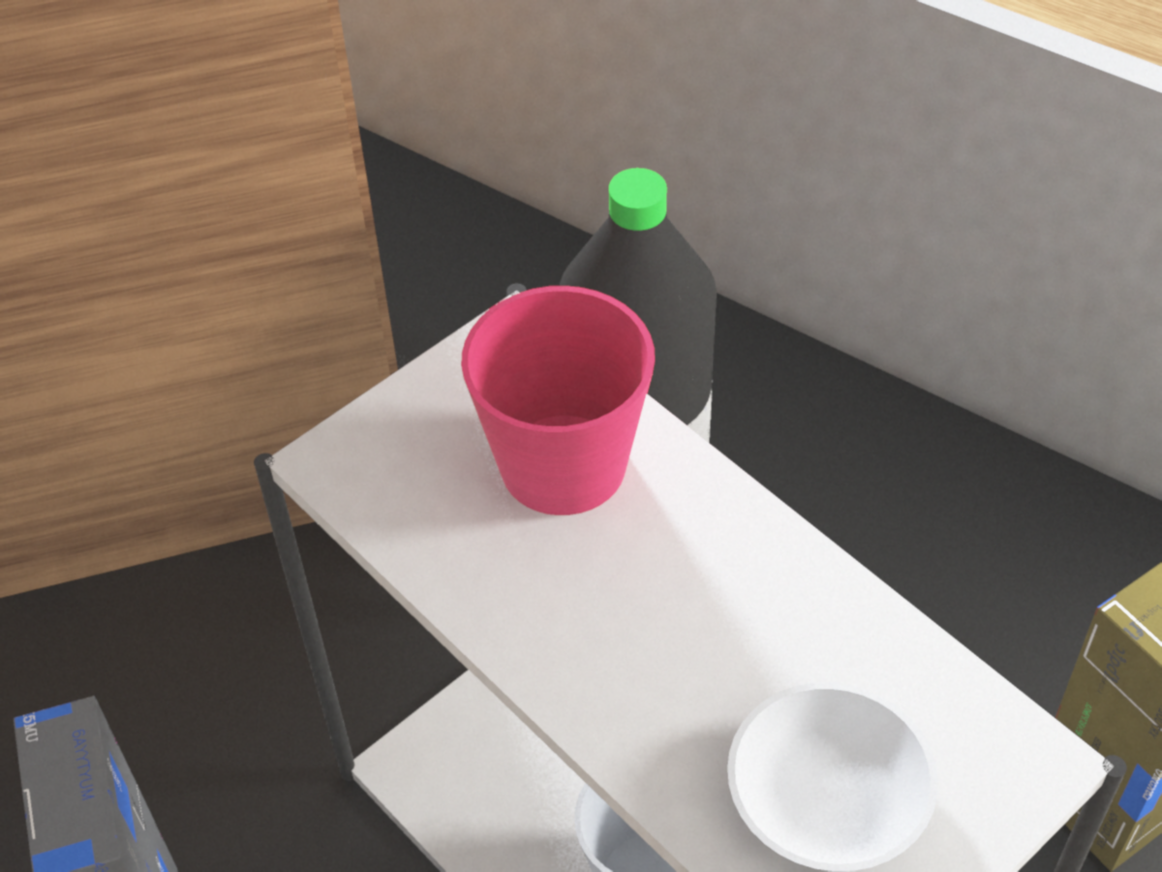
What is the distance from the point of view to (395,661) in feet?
3.590

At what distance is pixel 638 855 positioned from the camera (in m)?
0.993

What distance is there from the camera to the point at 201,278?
970mm

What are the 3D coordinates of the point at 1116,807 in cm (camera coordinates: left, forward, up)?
(-29.4, 95.6, -20.4)

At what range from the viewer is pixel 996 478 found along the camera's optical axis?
1172 mm

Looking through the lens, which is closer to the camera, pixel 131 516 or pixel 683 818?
pixel 683 818

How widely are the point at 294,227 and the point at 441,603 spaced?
0.294 meters

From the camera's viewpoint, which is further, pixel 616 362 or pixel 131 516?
pixel 131 516

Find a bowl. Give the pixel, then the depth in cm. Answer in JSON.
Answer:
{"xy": [833, 776], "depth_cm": 69.5}

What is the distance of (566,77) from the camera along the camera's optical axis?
48.46 inches

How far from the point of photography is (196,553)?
3.771 ft

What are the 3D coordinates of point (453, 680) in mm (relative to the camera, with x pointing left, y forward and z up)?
(79, 1085, -152)

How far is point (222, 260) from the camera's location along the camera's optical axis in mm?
963

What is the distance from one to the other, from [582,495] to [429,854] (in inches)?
12.94

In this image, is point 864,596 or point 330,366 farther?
point 330,366

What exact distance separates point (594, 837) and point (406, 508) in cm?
27.1

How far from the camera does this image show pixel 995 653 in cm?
108.7

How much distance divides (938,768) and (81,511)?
60.6 centimetres
